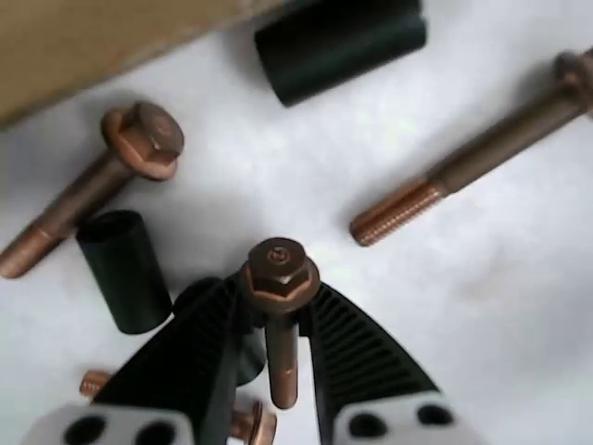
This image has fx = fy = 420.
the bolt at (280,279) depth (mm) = 104
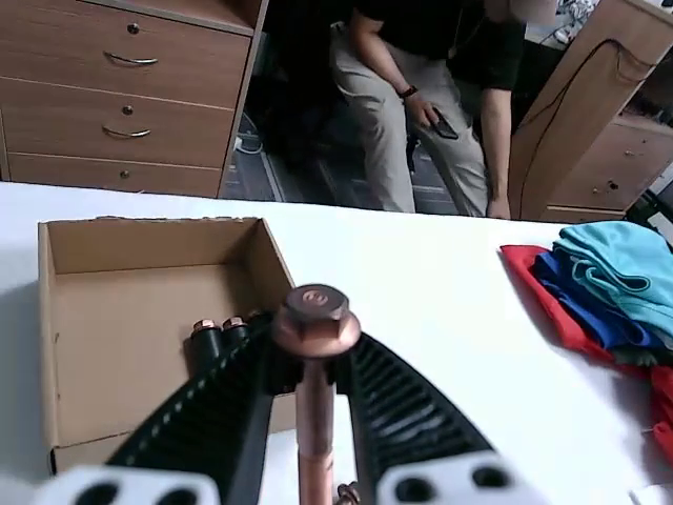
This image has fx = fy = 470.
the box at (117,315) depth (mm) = 328
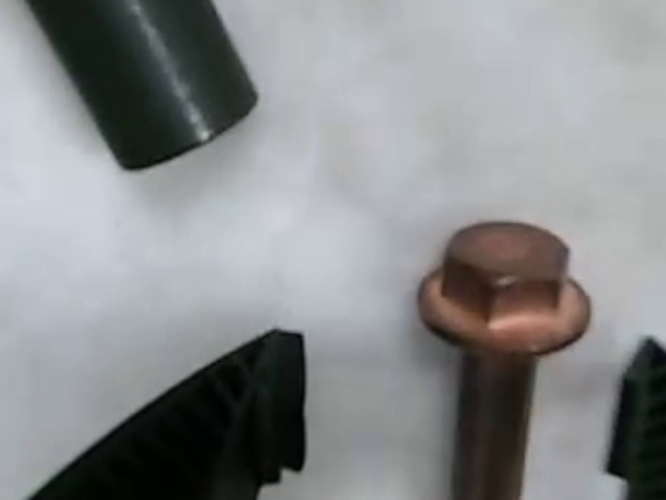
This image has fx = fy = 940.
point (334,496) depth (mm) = 139
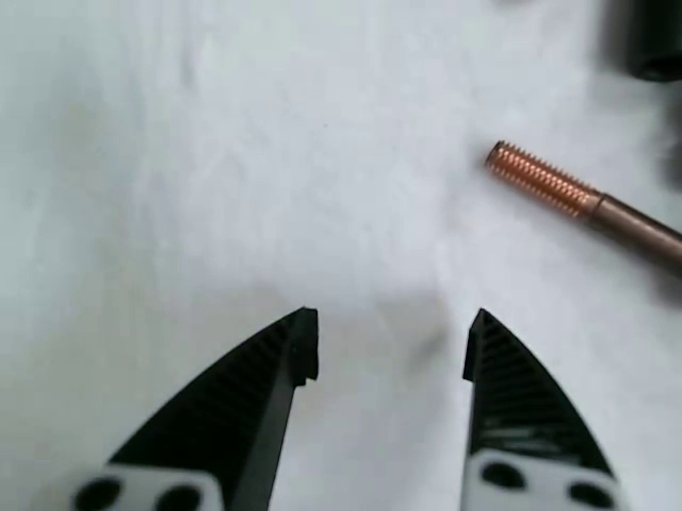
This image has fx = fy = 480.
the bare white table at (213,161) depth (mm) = 145
